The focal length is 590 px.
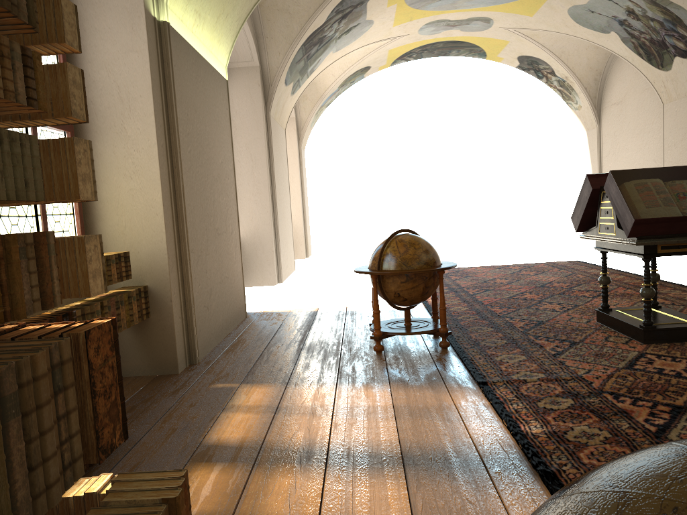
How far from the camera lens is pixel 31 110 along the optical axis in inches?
91.2

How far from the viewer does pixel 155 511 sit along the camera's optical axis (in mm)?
2369

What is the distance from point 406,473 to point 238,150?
11.6 meters

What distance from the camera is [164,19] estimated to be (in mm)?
6746

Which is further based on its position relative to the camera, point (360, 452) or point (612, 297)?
point (612, 297)

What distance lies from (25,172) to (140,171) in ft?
14.6

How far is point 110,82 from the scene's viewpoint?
642cm

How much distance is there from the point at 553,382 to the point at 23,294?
15.2 feet

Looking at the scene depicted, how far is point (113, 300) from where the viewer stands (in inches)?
224

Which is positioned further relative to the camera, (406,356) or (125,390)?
(406,356)

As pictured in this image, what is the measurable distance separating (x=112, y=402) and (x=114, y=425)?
0.34 ft

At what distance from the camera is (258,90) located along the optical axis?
14.1 meters

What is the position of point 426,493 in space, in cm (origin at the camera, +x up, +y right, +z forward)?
(-135, 50, 356)

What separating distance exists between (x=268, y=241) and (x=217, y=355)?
7146mm

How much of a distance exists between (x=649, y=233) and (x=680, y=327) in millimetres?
1139

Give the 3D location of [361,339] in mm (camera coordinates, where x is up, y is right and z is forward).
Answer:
(-934, 245, 7906)

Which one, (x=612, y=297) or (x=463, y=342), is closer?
(x=463, y=342)

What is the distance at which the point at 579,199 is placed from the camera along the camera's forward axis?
7.70m

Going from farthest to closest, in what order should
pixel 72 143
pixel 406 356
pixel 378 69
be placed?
pixel 378 69 → pixel 406 356 → pixel 72 143

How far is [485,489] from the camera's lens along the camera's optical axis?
357 cm

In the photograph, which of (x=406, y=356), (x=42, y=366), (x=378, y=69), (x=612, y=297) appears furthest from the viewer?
(x=378, y=69)

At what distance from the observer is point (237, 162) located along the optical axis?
46.8ft

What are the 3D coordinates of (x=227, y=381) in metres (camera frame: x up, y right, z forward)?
(-1.18, -1.22, 6.29)
